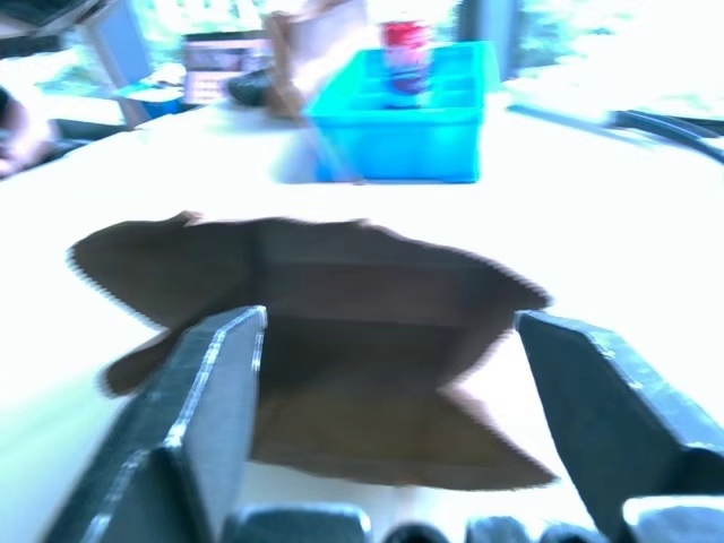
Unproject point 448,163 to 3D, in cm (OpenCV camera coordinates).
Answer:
(8.3, -9.7, 40.0)

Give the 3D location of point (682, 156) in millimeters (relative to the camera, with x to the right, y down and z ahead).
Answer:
(268, -93, 359)

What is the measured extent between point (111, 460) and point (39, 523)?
0.182 metres

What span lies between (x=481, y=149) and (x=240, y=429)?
1.269ft

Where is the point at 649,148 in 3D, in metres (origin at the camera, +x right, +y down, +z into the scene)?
(0.253, -0.105, 0.378)

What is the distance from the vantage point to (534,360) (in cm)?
9.6

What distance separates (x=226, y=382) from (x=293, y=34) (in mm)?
482

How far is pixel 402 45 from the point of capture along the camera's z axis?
0.433m

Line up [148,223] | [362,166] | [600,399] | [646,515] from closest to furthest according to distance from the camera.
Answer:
1. [646,515]
2. [600,399]
3. [148,223]
4. [362,166]

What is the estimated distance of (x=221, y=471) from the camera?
6.9 cm

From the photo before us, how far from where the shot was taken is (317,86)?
19.64 inches

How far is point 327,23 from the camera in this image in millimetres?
482

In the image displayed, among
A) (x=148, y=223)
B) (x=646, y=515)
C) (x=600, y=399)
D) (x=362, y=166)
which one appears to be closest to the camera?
(x=646, y=515)

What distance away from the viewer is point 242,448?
80 millimetres

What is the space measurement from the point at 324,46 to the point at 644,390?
1.664 feet

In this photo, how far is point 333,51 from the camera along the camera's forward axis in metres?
0.499

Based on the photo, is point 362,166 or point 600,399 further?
point 362,166

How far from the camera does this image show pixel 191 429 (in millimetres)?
62

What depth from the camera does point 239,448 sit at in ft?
0.256

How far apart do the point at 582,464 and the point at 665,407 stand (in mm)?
21

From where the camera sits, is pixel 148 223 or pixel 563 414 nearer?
pixel 563 414

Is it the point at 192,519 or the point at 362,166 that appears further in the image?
the point at 362,166

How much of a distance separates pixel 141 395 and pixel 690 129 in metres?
0.454
